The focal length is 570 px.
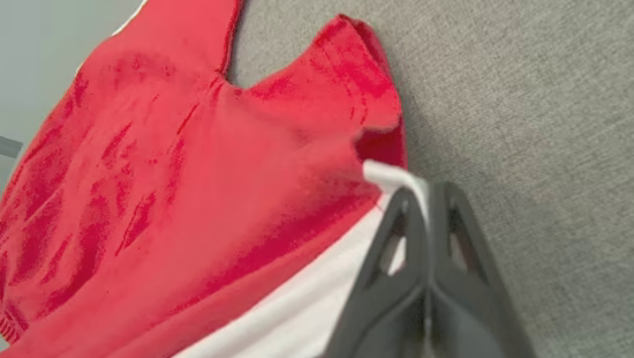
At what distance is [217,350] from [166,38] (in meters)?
0.184

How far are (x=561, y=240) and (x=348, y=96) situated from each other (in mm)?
96

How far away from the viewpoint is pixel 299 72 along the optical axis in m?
0.234

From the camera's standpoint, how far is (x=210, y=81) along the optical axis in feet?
0.923

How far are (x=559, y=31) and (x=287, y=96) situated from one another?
0.114 m

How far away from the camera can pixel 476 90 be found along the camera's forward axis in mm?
174

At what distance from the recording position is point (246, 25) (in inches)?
11.64

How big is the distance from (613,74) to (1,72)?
3.384 ft

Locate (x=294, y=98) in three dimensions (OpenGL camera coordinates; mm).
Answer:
(-9, 32, -231)

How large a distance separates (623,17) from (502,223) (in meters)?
0.066

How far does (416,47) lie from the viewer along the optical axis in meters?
0.197

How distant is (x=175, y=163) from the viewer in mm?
273

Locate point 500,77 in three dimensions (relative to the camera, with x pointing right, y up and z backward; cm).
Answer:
(5.6, 3.1, -16.8)

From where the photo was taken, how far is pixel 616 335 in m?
0.130

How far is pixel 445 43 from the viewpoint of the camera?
7.38 inches

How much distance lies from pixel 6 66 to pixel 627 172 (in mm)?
1030

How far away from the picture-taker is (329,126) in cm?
20.9

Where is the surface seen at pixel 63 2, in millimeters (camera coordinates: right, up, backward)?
(-366, 257, -873)
